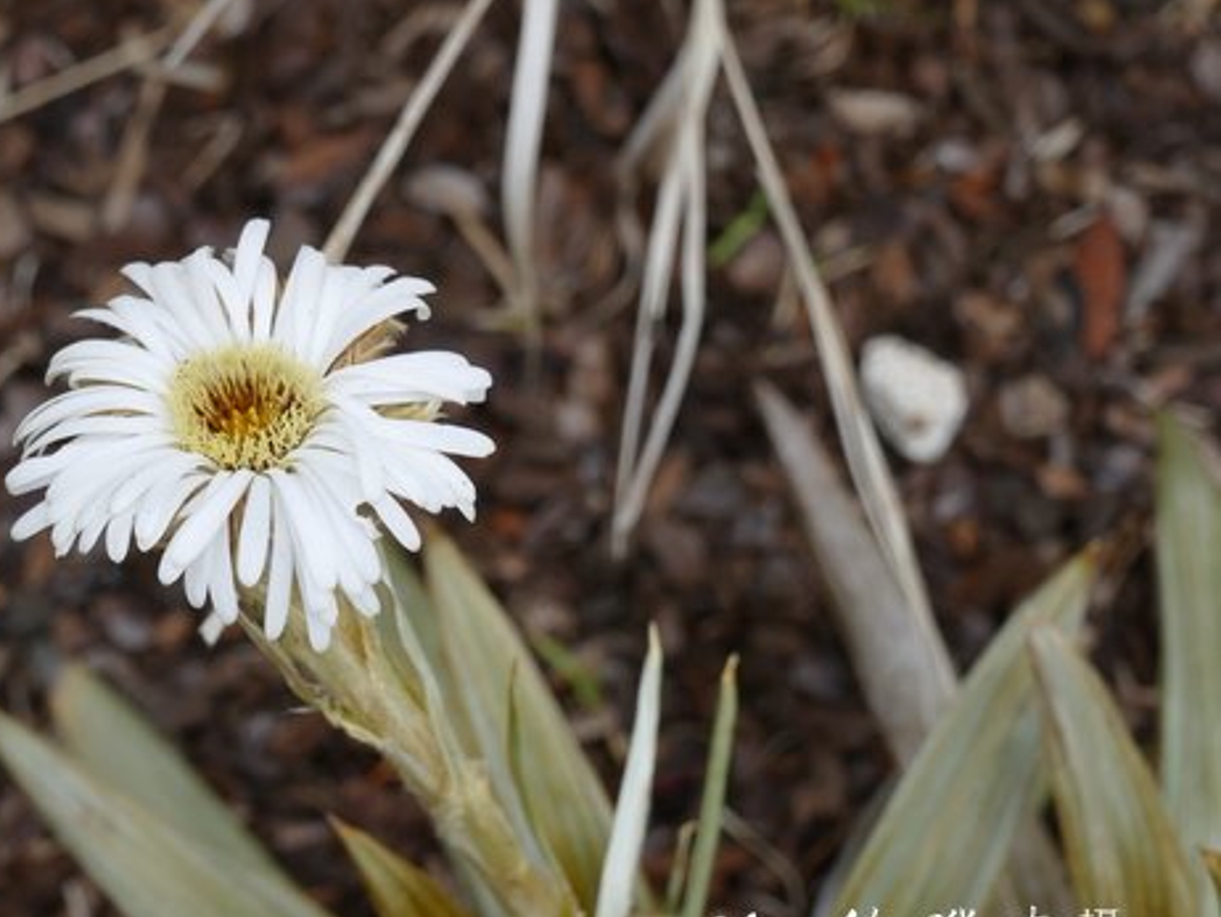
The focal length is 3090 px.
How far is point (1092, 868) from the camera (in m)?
0.324
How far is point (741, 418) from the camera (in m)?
0.406
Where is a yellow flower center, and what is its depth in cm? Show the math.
Pixel: (244, 405)
Edge pixels: (170, 408), (326, 403)
Size in the image = √((326 - 170)² + (408 - 403)²) = 156 px
Physical size ≈ 1.4 cm
Depth = focal length × physical size / size in the image = 3090 × 1.4 / 156 = 27.7 cm
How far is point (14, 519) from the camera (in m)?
0.410
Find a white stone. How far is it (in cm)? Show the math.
Pixel: (913, 397)
Edge pixels: (876, 336), (944, 450)
Size in the image = √((944 - 876)² + (450 - 336)²) = 133 px
Physical size ≈ 1.7 cm
Depth = focal length × physical size / size in the image = 3090 × 1.7 / 133 = 39.5 cm
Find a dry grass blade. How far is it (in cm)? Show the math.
Pixel: (833, 363)
Edge pixels: (728, 40), (934, 648)
Size in the image = √((934 - 728)² + (648 - 40)²) = 642 px
Physical size ≈ 7.8 cm
Depth = focal length × physical size / size in the image = 3090 × 7.8 / 642 = 37.5 cm
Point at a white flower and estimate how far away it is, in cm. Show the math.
Pixel: (252, 432)
Edge pixels: (25, 447), (479, 400)
Size in the image = √((479 - 25)² + (447 - 400)²) = 456 px
Physical size ≈ 4.0 cm
Depth = focal length × physical size / size in the image = 3090 × 4.0 / 456 = 27.1 cm
